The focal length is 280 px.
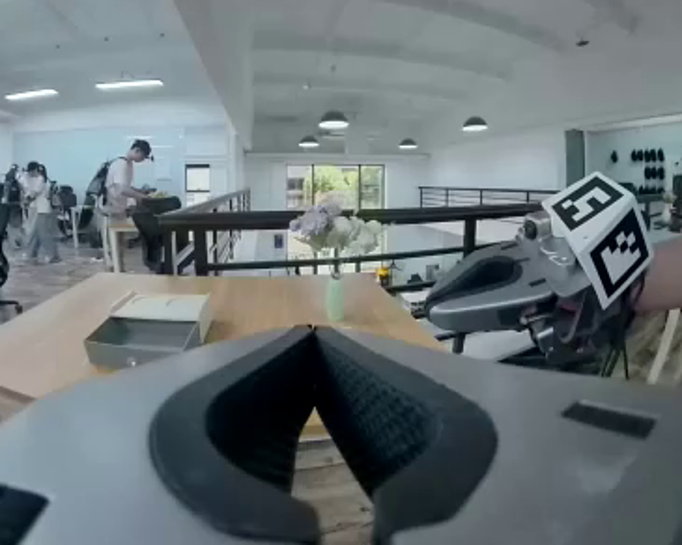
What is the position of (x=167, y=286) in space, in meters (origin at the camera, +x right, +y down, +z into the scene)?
(-0.669, 0.083, 1.010)

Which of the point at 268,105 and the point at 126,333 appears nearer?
the point at 126,333

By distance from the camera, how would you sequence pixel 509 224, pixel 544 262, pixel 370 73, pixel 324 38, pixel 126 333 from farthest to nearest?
pixel 509 224 → pixel 370 73 → pixel 324 38 → pixel 126 333 → pixel 544 262

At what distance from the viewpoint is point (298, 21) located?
124.56 inches

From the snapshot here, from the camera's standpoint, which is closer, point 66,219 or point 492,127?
point 66,219

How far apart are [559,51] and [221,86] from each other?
249.99 inches

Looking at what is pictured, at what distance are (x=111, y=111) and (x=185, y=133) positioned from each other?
1717 millimetres

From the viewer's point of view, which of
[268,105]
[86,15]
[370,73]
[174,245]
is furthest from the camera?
[268,105]

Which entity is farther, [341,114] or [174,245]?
[341,114]

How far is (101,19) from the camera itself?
7.091 ft

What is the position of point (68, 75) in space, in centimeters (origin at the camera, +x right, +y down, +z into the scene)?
(-567.1, -366.0, 330.0)

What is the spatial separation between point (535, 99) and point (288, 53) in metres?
5.423

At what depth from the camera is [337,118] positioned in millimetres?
4275

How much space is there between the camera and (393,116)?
6623 mm

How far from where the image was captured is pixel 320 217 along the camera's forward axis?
78.1 centimetres

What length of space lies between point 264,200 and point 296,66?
3030mm

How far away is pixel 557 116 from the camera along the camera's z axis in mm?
4650

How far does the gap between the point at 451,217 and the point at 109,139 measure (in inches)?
244.60

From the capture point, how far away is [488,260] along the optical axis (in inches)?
10.39

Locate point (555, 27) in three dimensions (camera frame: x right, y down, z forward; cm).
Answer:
(388.7, -382.1, 303.9)

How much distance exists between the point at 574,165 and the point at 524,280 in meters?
7.213

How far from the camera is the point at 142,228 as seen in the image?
2114 millimetres

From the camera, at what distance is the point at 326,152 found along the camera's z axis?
6228mm
